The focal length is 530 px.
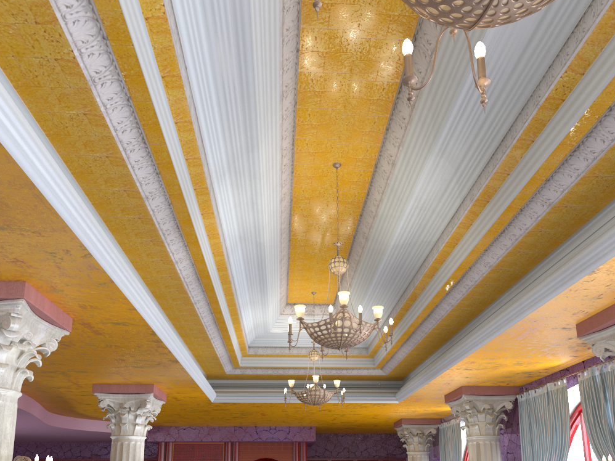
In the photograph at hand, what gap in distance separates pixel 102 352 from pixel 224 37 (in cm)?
455

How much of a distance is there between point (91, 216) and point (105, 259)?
1.70 feet

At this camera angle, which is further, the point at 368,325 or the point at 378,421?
the point at 378,421

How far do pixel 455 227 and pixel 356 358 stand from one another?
5.65 m

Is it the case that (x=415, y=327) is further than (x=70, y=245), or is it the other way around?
(x=415, y=327)

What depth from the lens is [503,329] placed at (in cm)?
598

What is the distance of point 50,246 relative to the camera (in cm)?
399

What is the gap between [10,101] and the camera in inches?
112

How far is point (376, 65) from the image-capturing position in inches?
193

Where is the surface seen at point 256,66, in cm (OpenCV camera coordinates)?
(-37, -114, 424)

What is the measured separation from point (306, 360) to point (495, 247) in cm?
598

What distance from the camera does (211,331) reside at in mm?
8004

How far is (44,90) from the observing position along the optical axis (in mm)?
3422

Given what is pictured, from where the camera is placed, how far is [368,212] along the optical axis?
270 inches

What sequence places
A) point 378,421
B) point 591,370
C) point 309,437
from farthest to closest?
point 309,437 > point 378,421 > point 591,370

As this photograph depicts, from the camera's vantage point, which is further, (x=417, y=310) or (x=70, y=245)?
(x=417, y=310)

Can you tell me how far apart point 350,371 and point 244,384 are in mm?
2413

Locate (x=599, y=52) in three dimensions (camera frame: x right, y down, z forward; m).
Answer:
(1.77, -1.04, 3.60)

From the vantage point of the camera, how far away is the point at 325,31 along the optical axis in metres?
4.61

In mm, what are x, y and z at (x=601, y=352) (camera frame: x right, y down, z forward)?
(3106, 1258, 5442)

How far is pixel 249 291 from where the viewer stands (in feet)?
26.7

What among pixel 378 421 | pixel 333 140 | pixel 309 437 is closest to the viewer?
pixel 333 140

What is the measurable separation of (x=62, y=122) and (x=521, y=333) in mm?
5081
